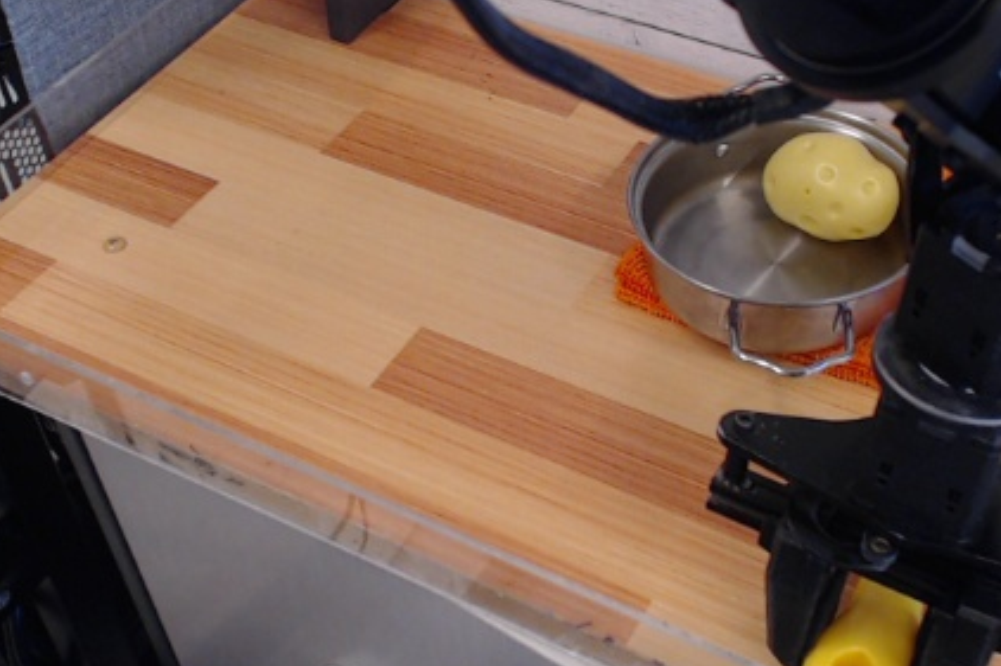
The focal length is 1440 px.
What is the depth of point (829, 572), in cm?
36.4
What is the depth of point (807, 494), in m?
0.355
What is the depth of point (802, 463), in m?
0.348
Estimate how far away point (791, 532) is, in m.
0.351
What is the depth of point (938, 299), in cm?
29.8
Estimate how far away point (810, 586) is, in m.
0.356
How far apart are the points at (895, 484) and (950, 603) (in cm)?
3.6
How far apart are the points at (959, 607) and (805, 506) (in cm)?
4.3
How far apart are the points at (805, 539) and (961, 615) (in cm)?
4.0
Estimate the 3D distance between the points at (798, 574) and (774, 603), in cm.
1.5
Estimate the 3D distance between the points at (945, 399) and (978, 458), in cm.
1.9
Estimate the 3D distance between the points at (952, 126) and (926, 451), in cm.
10.6
